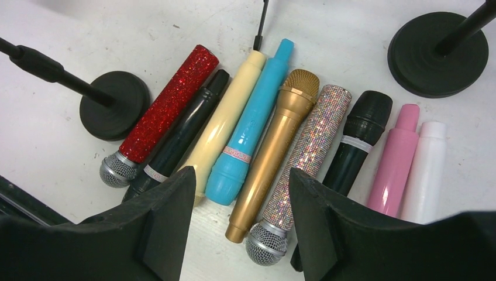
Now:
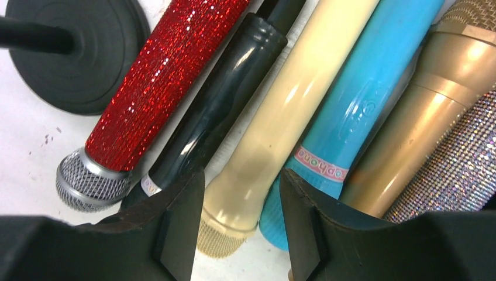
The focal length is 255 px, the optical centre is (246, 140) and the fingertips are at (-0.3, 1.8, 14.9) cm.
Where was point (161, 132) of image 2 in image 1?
[157, 143]
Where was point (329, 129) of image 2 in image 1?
[239, 135]
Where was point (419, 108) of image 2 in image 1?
[277, 123]
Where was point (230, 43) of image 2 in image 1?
[193, 100]
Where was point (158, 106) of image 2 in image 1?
[157, 131]
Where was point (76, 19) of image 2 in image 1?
[118, 93]
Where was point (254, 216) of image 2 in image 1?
[202, 184]
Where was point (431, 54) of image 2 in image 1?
[279, 99]
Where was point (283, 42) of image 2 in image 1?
[217, 98]
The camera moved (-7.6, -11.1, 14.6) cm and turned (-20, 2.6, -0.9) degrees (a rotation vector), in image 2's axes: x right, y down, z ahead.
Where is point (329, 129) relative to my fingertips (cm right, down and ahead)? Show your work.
Match in image 1: (239, 135)
Lens distortion: small
With the camera's turn undone = (239, 135) rotated by (20, -2.6, 0.9) degrees = (227, 41)
Shift in x = 227 − 329 = -102 px
Pixels from centre = 227 − 246 = -19 px
Depth = (focal length × move right − pixels from centre × move ahead) / shift = (255 × (-7.6) − (-19) × 14.6) / (-102) = (-1938 − (-277.4)) / (-102) = -1660.6 / (-102) = 16.3 cm
Right of the camera = (x − centre x) × depth / focal length = (329 − 246) × 16.3 / 255 = 5.3 cm
Down from the camera = (y − centre y) × depth / focal length = (129 − 140) × 16.3 / 255 = -0.7 cm
From the fingertips = (right, down, depth) − fingertips = (5.3, -0.7, 16.3) − (-0.3, 1.8, 14.9) = (5.6, -2.5, 1.4) cm
Is that point where the fingertips would close? no
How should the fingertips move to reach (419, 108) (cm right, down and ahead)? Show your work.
Match in image 1: (277, 123)
Lens distortion: small
With the camera's turn undone = (277, 123) rotated by (20, -2.6, 0.9) degrees = (268, 28)
Shift in x = 268 − 419 = -151 px
Pixels from centre = 268 − 246 = 22 px
Depth = (focal length × move right − pixels from centre × move ahead) / shift = (255 × (-7.6) − 22 × 14.6) / (-151) = (-1938 − 321.2) / (-151) = -2259.2 / (-151) = 15.0 cm
Right of the camera = (x − centre x) × depth / focal length = (419 − 246) × 15.0 / 255 = 10.2 cm
Down from the camera = (y − centre y) × depth / focal length = (108 − 140) × 15.0 / 255 = -1.9 cm
From the fingertips = (right, down, depth) − fingertips = (10.2, -1.9, 15.0) − (-0.3, 1.8, 14.9) = (10.5, -3.7, 0.1) cm
Is that point where the fingertips would close? no
